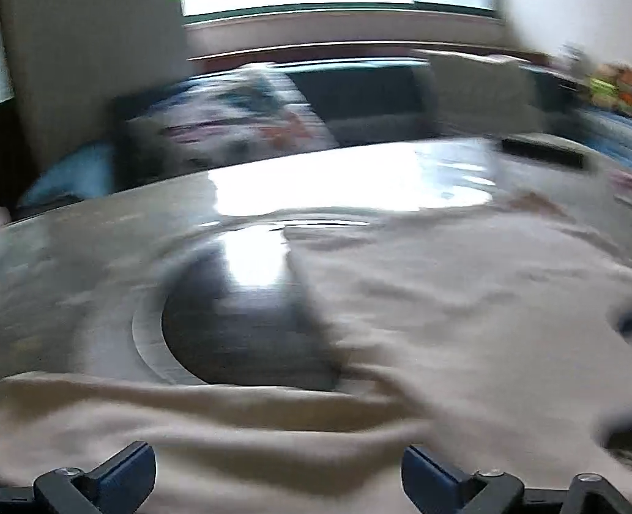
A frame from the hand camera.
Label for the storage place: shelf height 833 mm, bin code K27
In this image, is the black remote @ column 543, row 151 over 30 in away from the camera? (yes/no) no
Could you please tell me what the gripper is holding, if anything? The gripper does not appear to be holding anything.
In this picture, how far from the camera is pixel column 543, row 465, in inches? 6.6 in
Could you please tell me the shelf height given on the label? 833 mm
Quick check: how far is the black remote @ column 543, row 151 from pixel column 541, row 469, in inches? 23.1 in
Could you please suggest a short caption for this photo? Beige fabric draped on a shiny table
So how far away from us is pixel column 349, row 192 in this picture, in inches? 19.6 in
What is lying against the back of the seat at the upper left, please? A patterned cushion
